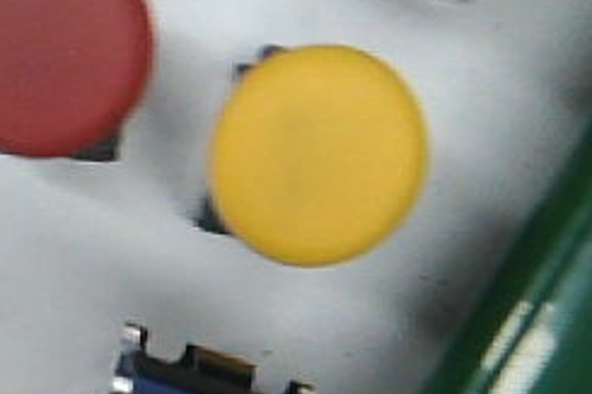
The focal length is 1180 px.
Suppose the red button at (42, 35) gets nudged to the left in the picture; would it end up more centred?
Answer: No
To push the yellow button at (317, 167) away from the red button at (42, 35), should I put my hand on the left or right side of the yellow button at (317, 167), as seen from the camera?
Answer: Left
If you pan a magnifier downward starting at the photo's top edge, which of the yellow button at (317, 167) or the red button at (42, 35) does it pass over first?
Answer: The red button
